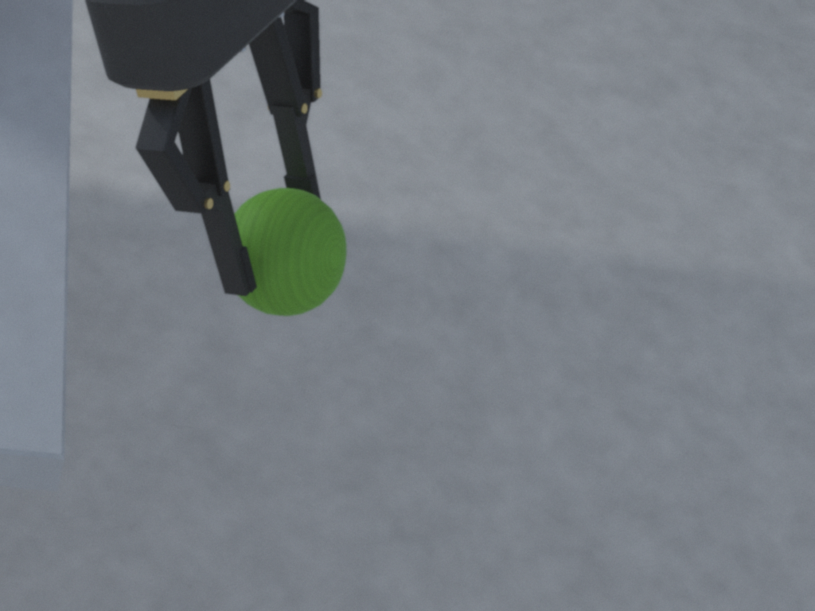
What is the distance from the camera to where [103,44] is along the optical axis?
746 mm

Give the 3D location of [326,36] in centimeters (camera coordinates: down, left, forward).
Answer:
(-37.0, 11.1, 251.1)

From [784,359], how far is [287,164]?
1.509 meters

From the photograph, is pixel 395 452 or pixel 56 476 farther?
pixel 395 452

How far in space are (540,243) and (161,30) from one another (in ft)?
5.254

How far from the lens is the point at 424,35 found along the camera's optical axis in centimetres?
258.2

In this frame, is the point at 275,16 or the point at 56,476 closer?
the point at 275,16

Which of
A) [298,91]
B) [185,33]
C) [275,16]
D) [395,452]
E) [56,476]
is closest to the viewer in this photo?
[185,33]

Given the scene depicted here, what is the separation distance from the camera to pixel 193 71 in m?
0.740

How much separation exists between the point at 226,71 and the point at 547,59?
503 millimetres

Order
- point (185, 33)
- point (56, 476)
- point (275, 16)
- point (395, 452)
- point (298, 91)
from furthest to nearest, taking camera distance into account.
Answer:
point (395, 452) > point (56, 476) > point (298, 91) > point (275, 16) > point (185, 33)

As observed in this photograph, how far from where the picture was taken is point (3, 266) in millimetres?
1052

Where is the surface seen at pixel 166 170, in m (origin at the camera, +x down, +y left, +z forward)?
(-0.057, 0.101, 0.766)

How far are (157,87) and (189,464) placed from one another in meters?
1.163

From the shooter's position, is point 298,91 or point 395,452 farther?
point 395,452

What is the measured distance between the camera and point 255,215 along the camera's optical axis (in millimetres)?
832

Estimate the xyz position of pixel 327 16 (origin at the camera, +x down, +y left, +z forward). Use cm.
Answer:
(-40.5, 11.2, 254.9)

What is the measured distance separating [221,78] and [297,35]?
5.060ft

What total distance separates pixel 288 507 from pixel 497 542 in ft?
0.736

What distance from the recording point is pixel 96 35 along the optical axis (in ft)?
2.450

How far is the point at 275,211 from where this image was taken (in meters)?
0.830

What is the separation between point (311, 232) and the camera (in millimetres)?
830

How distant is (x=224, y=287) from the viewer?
83.0cm
